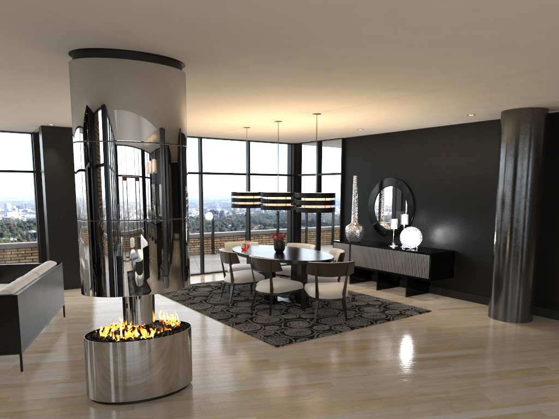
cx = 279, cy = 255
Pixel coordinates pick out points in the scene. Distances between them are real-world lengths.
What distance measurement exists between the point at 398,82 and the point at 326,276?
2.54 m

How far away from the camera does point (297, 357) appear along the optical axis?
16.4 feet

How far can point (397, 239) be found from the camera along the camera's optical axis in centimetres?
861

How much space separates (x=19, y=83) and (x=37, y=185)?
459 cm

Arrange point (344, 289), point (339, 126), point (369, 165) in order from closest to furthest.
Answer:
point (344, 289) → point (339, 126) → point (369, 165)

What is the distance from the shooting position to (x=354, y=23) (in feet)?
9.66

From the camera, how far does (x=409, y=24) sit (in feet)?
9.75

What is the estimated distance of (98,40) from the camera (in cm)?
330

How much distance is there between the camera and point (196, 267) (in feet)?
32.0

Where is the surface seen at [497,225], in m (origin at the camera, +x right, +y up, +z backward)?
(2.88, 0.40, -6.37)

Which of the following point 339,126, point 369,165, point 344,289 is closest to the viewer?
point 344,289

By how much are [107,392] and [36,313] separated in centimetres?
182

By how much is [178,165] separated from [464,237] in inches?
205

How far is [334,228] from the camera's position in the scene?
9944mm

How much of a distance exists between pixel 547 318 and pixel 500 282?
2.96ft

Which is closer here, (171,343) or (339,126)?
(171,343)

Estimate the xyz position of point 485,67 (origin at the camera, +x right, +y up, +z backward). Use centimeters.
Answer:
(172, 157, -402)

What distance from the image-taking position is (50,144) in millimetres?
7881

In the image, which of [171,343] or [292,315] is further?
[292,315]

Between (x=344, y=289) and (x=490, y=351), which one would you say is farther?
(x=344, y=289)

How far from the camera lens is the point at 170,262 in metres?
3.91

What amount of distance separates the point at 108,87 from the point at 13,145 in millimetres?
6328

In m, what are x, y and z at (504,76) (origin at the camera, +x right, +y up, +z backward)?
(2.02, 1.61, -4.33)
